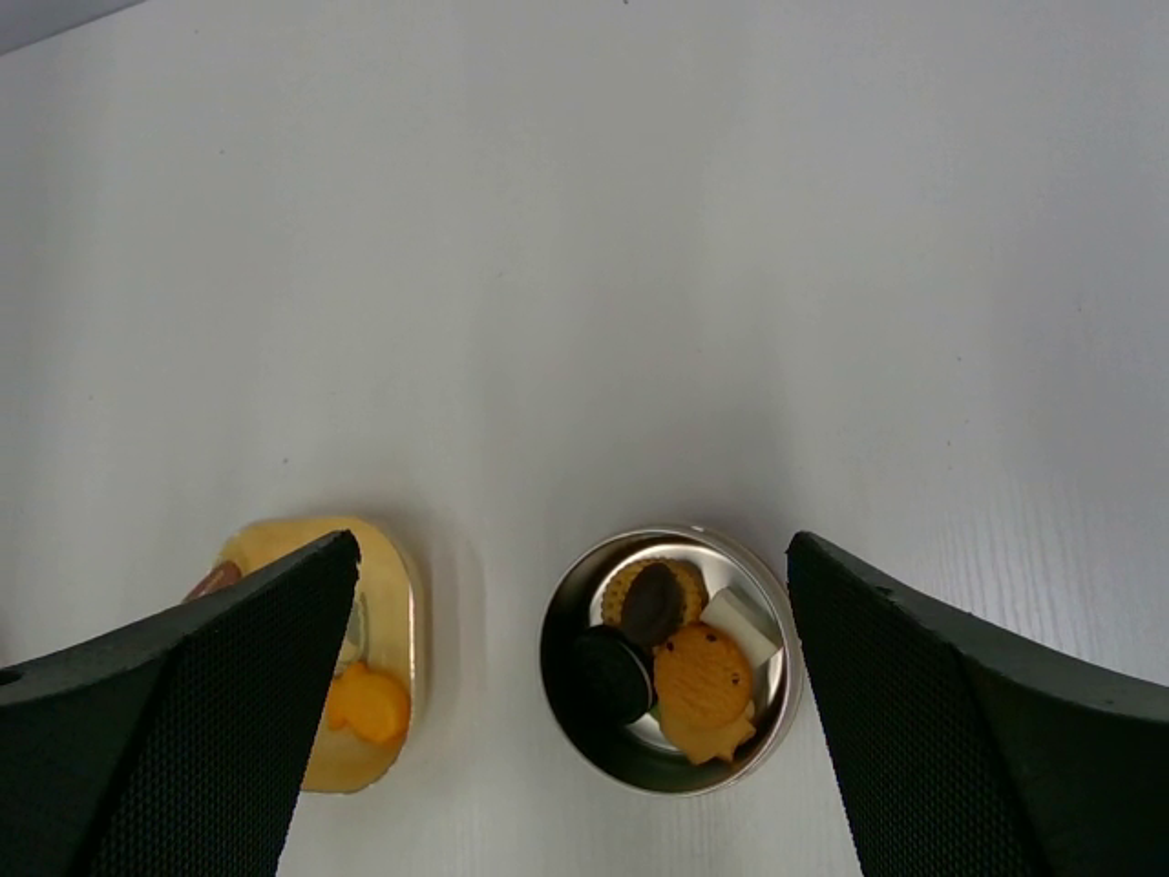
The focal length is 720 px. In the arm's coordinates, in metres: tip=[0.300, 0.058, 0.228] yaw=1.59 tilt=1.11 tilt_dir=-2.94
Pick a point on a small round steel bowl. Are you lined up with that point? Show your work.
Small round steel bowl: pixel (631, 753)
Going straight down, the gripper lands at: (718, 569)
Error right in the image ≈ -0.041 m
Error up in the image ≈ -0.082 m
Image right, in the arm's axes = (cos(yaw), sin(yaw)) = (cos(1.59), sin(1.59)) = (-0.019, 1.000)
Image up, in the arm's axes = (-sin(yaw), cos(yaw)) = (-1.000, -0.019)
Move = error right × image right + error up × image up = -0.041 × (-0.019, 1.000) + (-0.082) × (-1.000, -0.019) = (0.083, -0.039) m
New position = tip + move = (0.300, 0.058) + (0.083, -0.039) = (0.383, 0.019) m
Distance to move = √(0.083² + (-0.039)²) = 0.092 m
Lined up (within 0.02 m)? 0.092 ≥ 0.02, so no
